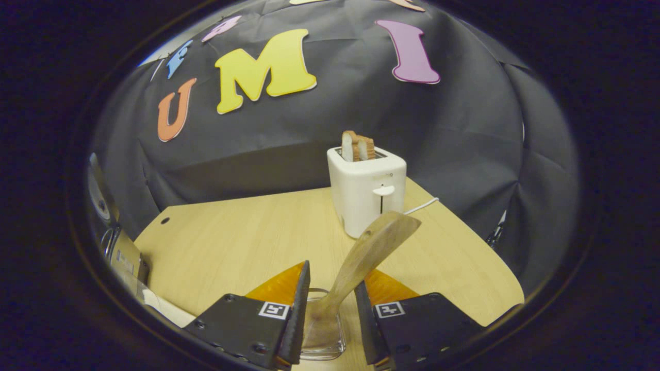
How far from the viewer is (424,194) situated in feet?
1.372

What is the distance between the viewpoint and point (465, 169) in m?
0.412

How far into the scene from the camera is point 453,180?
44.3cm

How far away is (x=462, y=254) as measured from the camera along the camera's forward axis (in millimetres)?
217

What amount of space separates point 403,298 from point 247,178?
566mm

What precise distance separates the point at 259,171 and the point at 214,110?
1.003 ft

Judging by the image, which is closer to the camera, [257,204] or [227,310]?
[227,310]

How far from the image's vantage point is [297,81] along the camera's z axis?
34.6 cm

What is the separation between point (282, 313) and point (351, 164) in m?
0.257

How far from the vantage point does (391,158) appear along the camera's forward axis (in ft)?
0.916

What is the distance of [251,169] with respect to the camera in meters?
0.505

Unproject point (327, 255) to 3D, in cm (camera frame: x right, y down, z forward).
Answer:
(0.1, 10.9, 28.4)

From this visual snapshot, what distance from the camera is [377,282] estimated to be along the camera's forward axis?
0.105 metres

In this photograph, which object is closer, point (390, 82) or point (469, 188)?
point (390, 82)

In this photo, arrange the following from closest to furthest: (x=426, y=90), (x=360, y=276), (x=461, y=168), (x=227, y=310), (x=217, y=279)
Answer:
(x=227, y=310) → (x=360, y=276) → (x=217, y=279) → (x=426, y=90) → (x=461, y=168)

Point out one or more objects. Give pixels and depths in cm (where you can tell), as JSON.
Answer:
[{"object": "wooden spoon", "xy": [374, 245]}, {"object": "cooker", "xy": [121, 255]}, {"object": "chopstick holder", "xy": [322, 340]}, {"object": "white toaster", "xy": [367, 193], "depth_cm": 26.8}]

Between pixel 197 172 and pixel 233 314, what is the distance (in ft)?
2.227

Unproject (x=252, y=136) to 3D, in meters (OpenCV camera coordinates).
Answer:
(-0.225, -0.221, 0.443)
